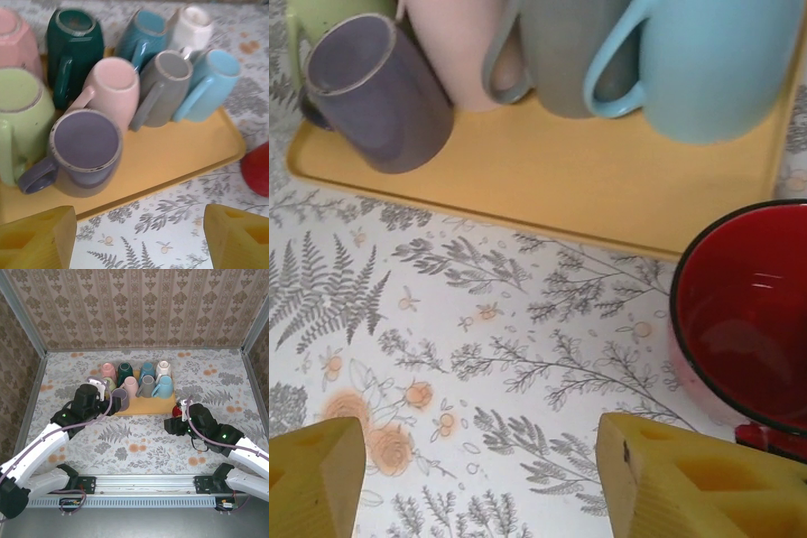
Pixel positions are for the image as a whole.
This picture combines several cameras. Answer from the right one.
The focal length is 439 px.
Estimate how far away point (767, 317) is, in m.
0.225
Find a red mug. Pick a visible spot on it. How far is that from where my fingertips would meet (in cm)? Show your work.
Where the fingertips would meet: at (480, 435), depth ≈ 9.3 cm
Red mug: at (758, 320), depth ≈ 22.7 cm
Forward = object depth − fingertip depth = 22.7 − 9.3 = 13.4 cm
Right of the fingertips ≈ 14.7 cm
Down from the fingertips ≈ -0.9 cm
Total distance = √(forward² + right² + down²) = √(13.4² + 14.7² + (-0.9)²) = 19.9 cm
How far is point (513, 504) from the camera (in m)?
0.243
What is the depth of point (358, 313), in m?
0.325
